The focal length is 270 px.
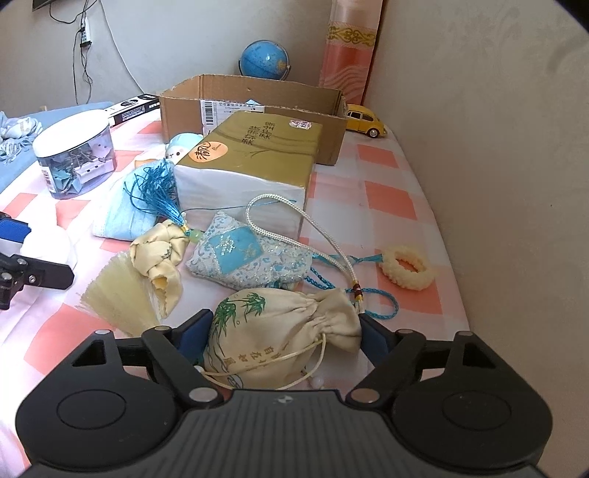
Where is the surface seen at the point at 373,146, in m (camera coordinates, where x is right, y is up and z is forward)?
(0.135, 0.164, 0.386)

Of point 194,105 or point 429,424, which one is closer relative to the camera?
point 429,424

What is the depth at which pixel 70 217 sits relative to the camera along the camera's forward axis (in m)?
0.209

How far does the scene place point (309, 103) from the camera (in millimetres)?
372

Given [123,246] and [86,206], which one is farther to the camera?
[86,206]

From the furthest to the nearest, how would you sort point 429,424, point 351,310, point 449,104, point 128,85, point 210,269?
point 128,85 → point 449,104 → point 210,269 → point 351,310 → point 429,424

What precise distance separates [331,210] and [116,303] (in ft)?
0.640

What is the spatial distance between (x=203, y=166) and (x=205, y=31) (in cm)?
126.6

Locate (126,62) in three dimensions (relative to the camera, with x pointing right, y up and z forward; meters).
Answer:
(-0.853, 1.018, 1.012)

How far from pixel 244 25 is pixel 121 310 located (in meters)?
1.305

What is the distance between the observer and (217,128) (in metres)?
0.221

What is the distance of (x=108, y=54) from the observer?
3.161ft

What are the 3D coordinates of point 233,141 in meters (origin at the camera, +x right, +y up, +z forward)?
(-0.042, 0.088, 0.202)

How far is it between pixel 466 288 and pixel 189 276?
0.739 ft

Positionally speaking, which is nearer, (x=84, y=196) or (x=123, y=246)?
(x=123, y=246)

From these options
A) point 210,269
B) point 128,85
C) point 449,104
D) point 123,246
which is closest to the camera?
point 210,269

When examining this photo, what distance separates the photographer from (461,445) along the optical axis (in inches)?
1.39

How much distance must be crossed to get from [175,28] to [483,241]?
146.1 cm

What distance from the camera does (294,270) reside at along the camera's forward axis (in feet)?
0.564

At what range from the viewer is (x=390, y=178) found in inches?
12.40

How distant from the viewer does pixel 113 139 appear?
1.100ft

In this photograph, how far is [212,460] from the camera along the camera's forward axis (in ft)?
0.121

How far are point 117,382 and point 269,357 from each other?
0.066m
